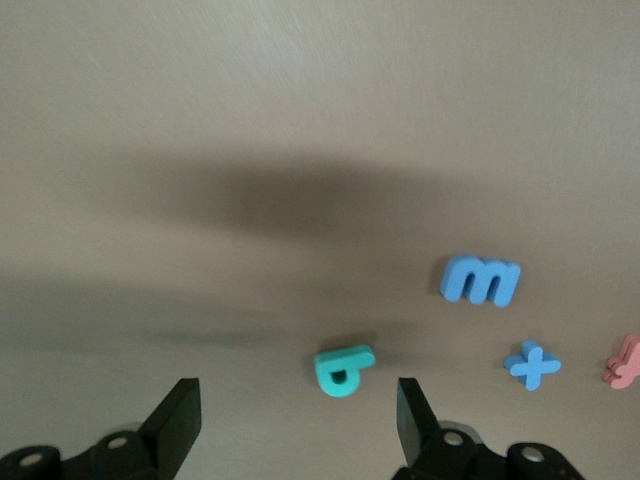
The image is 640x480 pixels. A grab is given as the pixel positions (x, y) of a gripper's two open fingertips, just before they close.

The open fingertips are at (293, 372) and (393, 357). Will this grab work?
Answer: Yes

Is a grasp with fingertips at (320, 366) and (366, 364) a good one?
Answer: No

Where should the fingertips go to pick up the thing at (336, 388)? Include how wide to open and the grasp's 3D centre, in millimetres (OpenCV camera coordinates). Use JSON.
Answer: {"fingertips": [[340, 331], [347, 402]], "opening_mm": 47, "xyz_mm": [11, 67, 210]}

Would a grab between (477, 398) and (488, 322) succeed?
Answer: No

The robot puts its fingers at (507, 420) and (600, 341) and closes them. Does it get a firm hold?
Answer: No

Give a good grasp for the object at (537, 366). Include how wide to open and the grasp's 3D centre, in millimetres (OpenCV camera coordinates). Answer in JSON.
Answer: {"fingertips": [[507, 339], [551, 383]], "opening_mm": 46, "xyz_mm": [118, 67, 220]}

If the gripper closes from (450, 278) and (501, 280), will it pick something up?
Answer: No

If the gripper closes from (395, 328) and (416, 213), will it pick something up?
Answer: No

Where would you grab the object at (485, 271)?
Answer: [[427, 279], [523, 280]]

